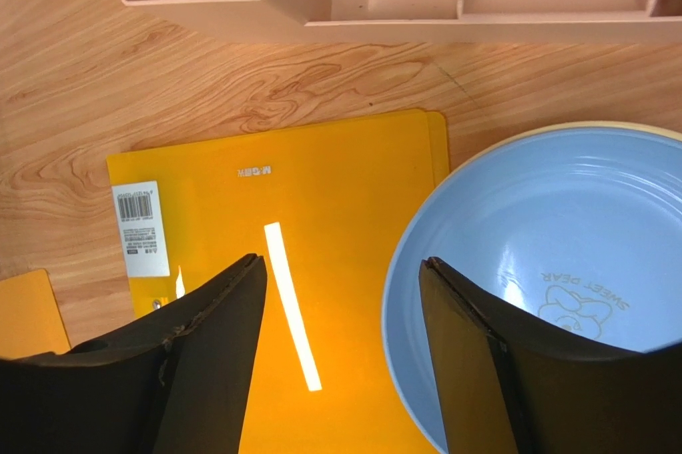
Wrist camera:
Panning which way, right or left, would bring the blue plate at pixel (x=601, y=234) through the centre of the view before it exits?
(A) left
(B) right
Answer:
B
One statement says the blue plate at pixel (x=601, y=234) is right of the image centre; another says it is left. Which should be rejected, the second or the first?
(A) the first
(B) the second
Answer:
B
